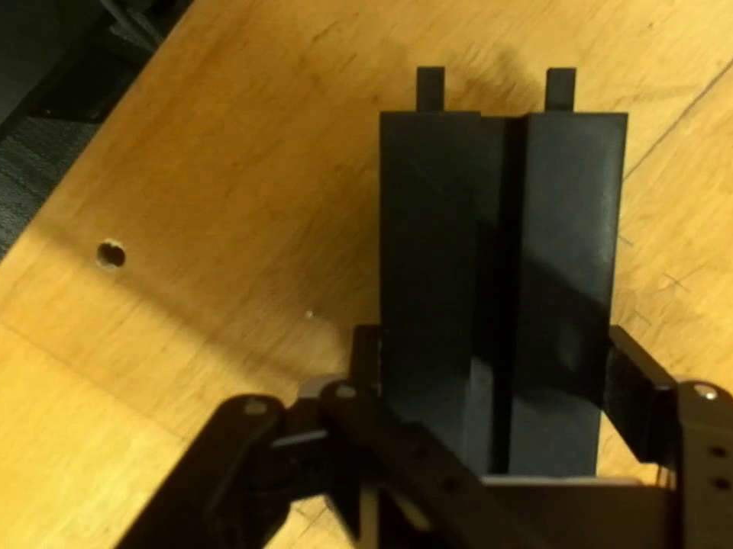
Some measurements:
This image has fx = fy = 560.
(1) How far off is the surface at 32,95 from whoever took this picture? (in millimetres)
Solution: Roughly 255 millimetres.
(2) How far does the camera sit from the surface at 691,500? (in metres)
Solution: Roughly 0.080 metres.
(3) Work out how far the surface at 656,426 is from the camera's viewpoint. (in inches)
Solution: Roughly 4.9 inches.
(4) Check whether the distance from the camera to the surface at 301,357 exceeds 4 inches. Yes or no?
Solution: Yes.
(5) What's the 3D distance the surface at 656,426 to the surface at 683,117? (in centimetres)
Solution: Roughly 11.8 centimetres.
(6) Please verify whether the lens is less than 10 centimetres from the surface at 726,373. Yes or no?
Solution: No.
